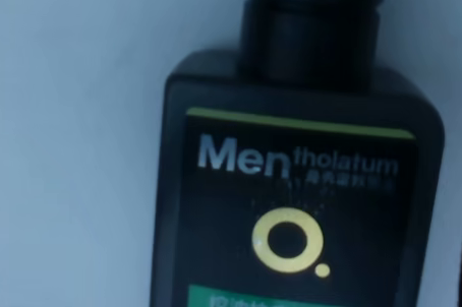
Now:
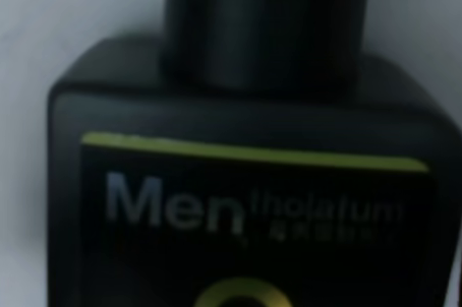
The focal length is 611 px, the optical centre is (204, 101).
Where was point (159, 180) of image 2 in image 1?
[235, 140]
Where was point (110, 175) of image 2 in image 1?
[203, 136]
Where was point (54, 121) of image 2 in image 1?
[171, 101]
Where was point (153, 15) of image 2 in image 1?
[230, 38]
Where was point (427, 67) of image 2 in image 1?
[426, 81]
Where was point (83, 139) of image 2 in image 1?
[187, 112]
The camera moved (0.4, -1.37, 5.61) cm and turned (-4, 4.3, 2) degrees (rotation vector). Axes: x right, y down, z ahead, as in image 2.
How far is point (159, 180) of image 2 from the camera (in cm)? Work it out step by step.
In image 1: (235, 140)
Lens distortion: small
With the camera's turn undone = (235, 140) rotated by (4, -4.3, -2) degrees = (190, 97)
Shift in y = 97 - 180 = -83 px
Pixels from centre = 97 - 101 = -4 px
Depth = (focal length × move down - pixels from centre × move ahead) / shift = (611 × (-1.37) - (-4) × 5.61) / (-83) = (-837.07 - (-22.44)) / (-83) = -814.63 / (-83) = 9.8 cm
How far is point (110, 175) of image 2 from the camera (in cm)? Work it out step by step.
In image 1: (203, 136)
Lens distortion: small
With the camera's turn undone = (203, 136) rotated by (4, -4.3, -2) degrees = (158, 94)
Shift in y = 94 - 175 = -81 px
Pixels from centre = 94 - 101 = -7 px
Depth = (focal length × move down - pixels from centre × move ahead) / shift = (611 × (-1.37) - (-7) × 5.61) / (-81) = (-837.07 - (-39.27)) / (-81) = -797.8 / (-81) = 9.8 cm
